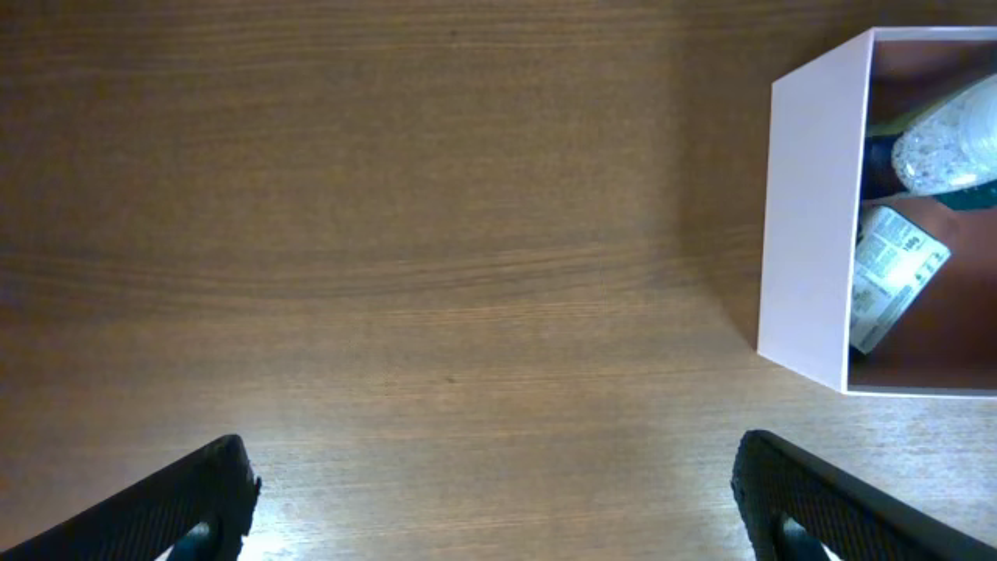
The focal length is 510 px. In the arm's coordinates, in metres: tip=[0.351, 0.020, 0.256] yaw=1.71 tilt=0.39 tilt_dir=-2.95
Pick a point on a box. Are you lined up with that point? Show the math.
Box: at (932, 359)
Where the gripper would land: (507, 306)
Offset right in the picture ~ 0.301 m
Offset up in the picture ~ -0.034 m
Picture right, in the arm's axes = (cos(yaw), sin(yaw)) = (cos(1.71), sin(1.71)) = (-0.139, 0.990)
Picture up, in the arm's axes = (-sin(yaw), cos(yaw)) = (-0.990, -0.139)
Move = offset right * picture right + offset up * picture up = 0.301 * (-0.139, 0.990) + (-0.034) * (-0.990, -0.139) = (-0.008, 0.303) m
Target = tip + move = (0.351, 0.020) + (-0.008, 0.303) = (0.343, 0.323) m
Distance to move = sqrt((-0.008)**2 + 0.303**2) = 0.303 m
Lined up (within 0.02 m)? 0.303 >= 0.02, so no
